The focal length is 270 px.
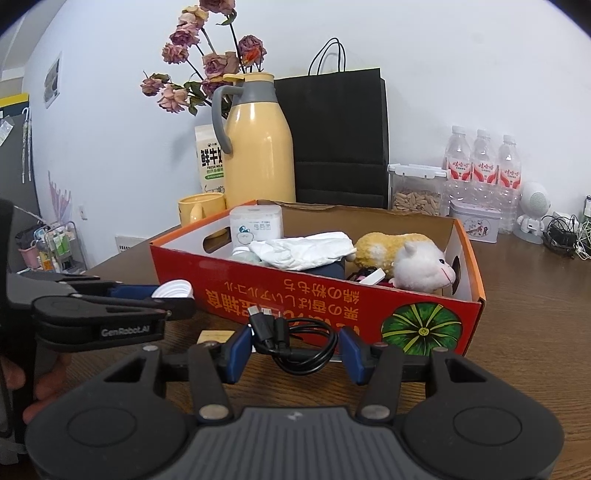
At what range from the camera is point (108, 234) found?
1.201m

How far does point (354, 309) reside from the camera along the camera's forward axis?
7.63 inches

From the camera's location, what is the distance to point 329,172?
552mm

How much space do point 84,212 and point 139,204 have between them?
2.093 feet

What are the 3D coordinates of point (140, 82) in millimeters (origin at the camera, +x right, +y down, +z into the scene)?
(-607, -716, 759)

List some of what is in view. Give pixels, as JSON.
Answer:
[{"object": "plain white wall", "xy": [461, 55]}, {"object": "small wire rack", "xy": [55, 243]}]

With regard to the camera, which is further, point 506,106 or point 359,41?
point 359,41

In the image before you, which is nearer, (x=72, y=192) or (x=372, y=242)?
(x=372, y=242)

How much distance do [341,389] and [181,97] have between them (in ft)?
2.103

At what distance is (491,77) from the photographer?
1.288 ft

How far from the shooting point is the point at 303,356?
0.131 metres

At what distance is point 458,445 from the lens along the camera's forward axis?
3.9 centimetres

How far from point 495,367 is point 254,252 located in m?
0.265

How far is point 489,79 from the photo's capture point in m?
0.398

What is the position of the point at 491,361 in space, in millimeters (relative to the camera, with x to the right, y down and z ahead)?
(172, 84, 186)

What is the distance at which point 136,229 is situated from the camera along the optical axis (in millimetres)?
1075

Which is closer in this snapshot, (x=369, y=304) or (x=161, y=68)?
(x=369, y=304)

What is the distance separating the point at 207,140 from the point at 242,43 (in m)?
0.240
